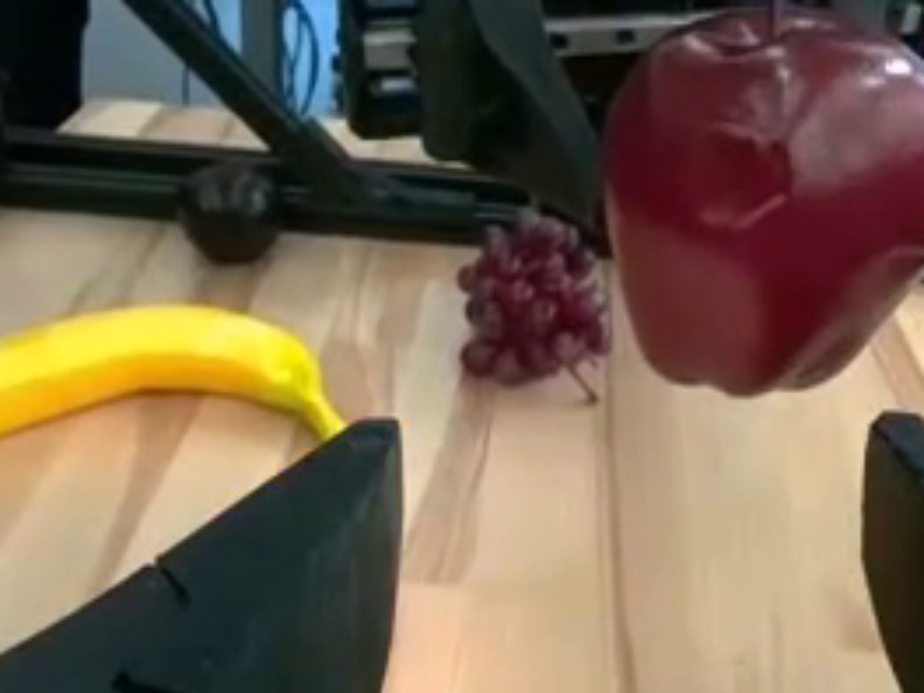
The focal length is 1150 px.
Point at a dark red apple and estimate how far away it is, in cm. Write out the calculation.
Position in the image: (778, 138)
Edges: (780, 12), (780, 386)
Size in pixels = 386 − 12 = 374 px
Actual size ≈ 8.3 cm
Depth = focal length × actual size / size in pixels = 1150 × 8.3 / 374 = 25.5 cm
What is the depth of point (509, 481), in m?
0.48
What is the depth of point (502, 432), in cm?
51.1
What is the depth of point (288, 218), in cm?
66.0
